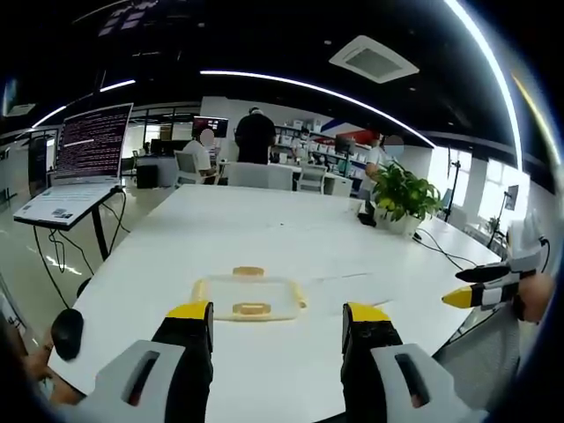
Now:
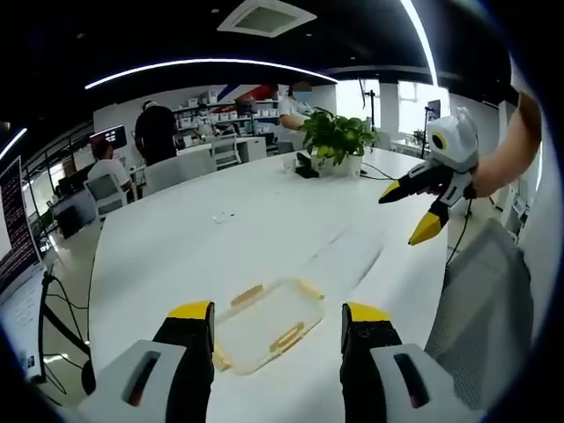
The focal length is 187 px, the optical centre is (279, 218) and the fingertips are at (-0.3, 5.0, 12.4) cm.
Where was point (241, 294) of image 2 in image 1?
[244, 267]
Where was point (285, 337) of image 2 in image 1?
[250, 305]
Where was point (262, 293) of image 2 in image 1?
[260, 277]
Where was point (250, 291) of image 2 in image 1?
[252, 268]
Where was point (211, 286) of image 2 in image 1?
[230, 260]
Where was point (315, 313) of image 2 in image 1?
[291, 312]
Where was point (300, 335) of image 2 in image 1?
[267, 317]
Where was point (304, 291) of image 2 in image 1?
[292, 294]
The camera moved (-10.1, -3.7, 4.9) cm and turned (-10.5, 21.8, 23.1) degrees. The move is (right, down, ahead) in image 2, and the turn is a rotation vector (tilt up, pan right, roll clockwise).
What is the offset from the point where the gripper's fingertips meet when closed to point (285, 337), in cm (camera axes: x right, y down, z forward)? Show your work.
Same point in image 1: (250, 305)
Lens distortion: large, but it has little effect on this depth
Corrected for the turn = (250, 305) rotated by (10.5, -21.8, -23.1) degrees = (209, 292)
Shift in x = 209 - 285 = -76 px
Pixels from centre = 209 - 279 = -70 px
Depth = (focal length · move right - pixels from centre · move ahead) / shift = (187 · (-10.1) - (-70) · 4.9) / (-76) = (-1888.7 - (-343)) / (-76) = -1545.7 / (-76) = 20.3 cm
Right of the camera ≈ 0.8 cm
Down from the camera ≈ 15.1 cm
Offset = (right, down, depth) - fingertips = (0.8, 15.1, 20.3) - (-0.3, 5.0, 12.4) = (1.1, 10.1, 7.9) cm
Would closing now pinch that exact spot? no
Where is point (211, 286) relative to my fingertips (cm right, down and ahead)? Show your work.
Same point in image 1: (230, 260)
Lens distortion: too large to triangulate
Depth by eye ≈ 32.4 cm
Right of the camera ≈ -12.9 cm
Down from the camera ≈ 13.1 cm
Offset = (right, down, depth) - fingertips = (-12.9, 13.1, 32.4) - (-0.3, 5.0, 12.4) = (-12.6, 8.1, 20.0) cm
Would closing now pinch that exact spot? no
